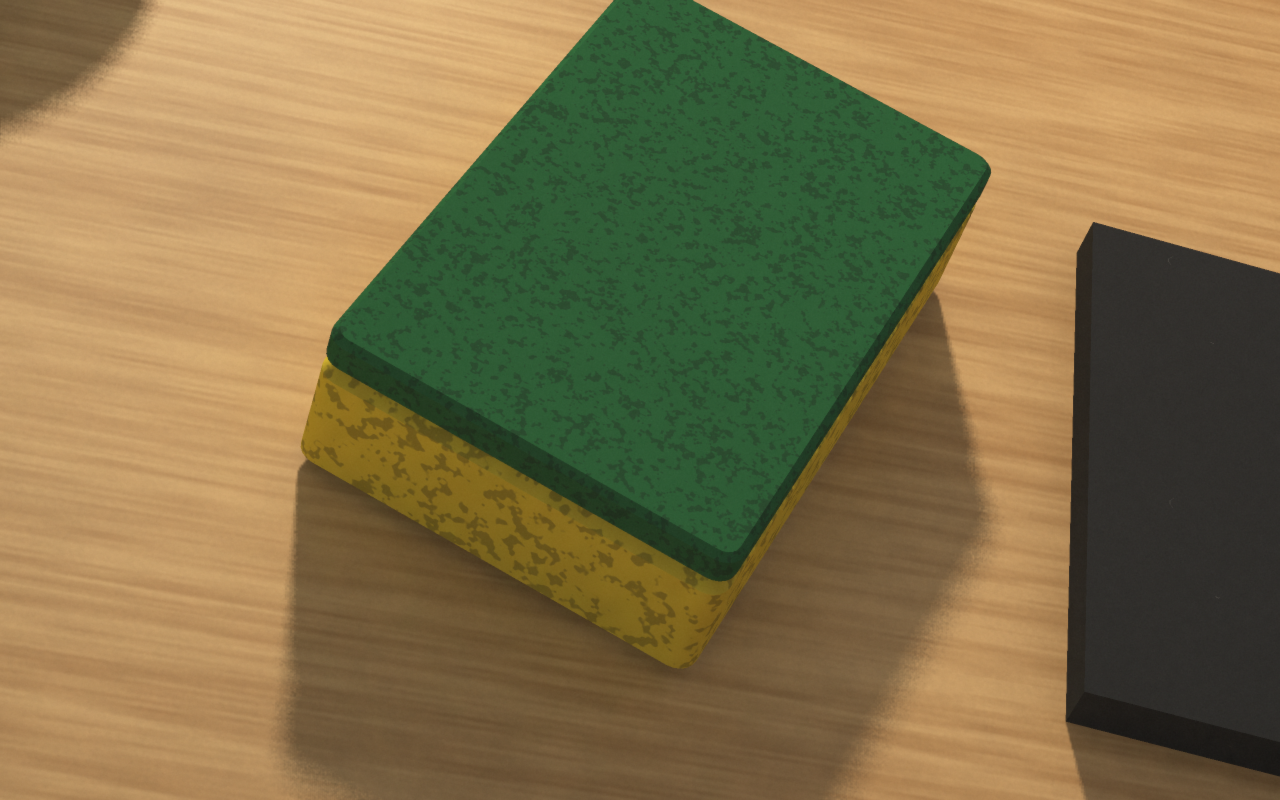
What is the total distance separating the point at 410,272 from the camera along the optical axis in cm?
41.1

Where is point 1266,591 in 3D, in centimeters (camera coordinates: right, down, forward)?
(9.1, 2.8, 44.1)

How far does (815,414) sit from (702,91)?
62 mm

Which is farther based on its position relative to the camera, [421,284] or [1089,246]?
[1089,246]

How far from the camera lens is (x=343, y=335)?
1.315 ft

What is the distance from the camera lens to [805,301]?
0.427m

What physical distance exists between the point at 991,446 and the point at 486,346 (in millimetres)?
90

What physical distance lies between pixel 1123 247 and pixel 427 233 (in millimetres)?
124

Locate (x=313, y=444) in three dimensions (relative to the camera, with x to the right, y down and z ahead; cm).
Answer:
(-4.5, 0.6, 41.5)

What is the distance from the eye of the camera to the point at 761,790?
404mm

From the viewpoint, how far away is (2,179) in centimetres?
44.0

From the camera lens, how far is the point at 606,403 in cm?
40.5

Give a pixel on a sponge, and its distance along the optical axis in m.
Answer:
(644, 319), 0.417 m

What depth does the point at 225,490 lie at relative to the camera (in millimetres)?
413

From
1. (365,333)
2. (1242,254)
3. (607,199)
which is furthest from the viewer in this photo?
(1242,254)

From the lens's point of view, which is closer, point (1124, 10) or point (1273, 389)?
point (1273, 389)

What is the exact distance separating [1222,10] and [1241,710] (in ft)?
0.536

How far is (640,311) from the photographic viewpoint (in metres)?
0.418
